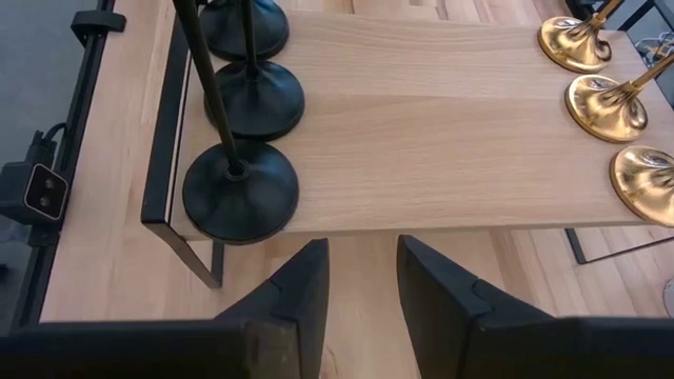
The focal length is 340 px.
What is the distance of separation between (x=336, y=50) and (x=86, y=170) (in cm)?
28.4

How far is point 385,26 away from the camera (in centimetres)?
29.8

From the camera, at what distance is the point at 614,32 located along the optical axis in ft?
1.11

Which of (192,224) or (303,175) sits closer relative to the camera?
(192,224)

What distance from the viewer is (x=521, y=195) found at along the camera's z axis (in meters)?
0.24

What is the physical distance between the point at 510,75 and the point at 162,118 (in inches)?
10.79

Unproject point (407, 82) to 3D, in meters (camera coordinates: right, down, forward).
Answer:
(0.057, -0.087, 0.272)

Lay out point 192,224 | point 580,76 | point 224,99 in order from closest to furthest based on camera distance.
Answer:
point 192,224 → point 224,99 → point 580,76

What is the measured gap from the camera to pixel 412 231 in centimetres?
22.0

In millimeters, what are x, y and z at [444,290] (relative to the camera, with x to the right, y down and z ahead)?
(23, 21, 71)

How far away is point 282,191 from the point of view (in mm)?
204

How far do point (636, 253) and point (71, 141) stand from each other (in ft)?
2.14

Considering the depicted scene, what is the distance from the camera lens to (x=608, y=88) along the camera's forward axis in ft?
0.91

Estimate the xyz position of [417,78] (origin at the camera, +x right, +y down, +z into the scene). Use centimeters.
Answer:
(6.6, -9.1, 27.6)

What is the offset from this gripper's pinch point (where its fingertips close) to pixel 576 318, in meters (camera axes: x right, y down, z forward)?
(0.018, -0.003, -0.069)

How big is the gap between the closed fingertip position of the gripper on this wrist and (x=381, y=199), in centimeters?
11.7

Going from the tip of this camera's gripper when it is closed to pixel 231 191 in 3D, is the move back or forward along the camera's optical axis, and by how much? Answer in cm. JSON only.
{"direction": "forward", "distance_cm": 7.8}

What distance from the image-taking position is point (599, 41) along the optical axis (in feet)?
1.00

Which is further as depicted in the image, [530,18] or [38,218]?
[530,18]

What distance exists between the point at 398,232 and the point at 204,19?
0.704ft

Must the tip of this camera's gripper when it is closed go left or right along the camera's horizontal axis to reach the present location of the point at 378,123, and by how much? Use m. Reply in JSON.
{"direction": "right", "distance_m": 0.021}

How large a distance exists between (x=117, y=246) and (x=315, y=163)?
0.23 metres

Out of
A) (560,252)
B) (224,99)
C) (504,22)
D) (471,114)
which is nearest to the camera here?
(224,99)

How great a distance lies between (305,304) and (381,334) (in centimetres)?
29.0

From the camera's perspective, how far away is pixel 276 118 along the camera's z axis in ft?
0.74

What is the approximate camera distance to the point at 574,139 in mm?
269

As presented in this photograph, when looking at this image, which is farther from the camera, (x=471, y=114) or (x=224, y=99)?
(x=471, y=114)
